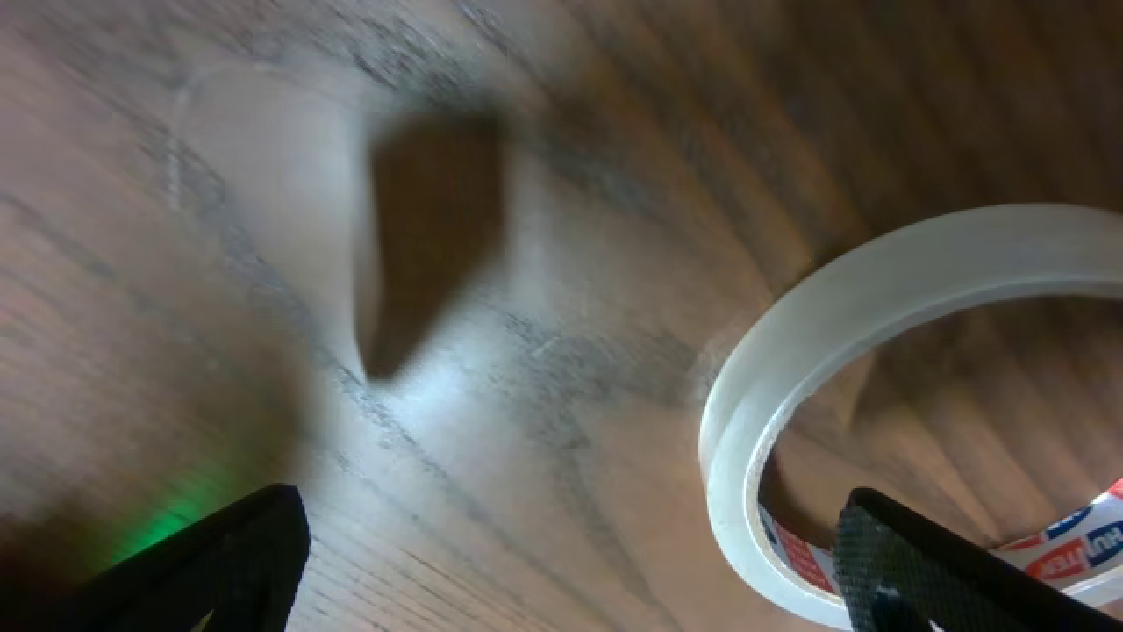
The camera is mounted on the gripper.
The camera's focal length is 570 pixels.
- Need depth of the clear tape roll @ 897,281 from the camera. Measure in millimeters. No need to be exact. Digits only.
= 86
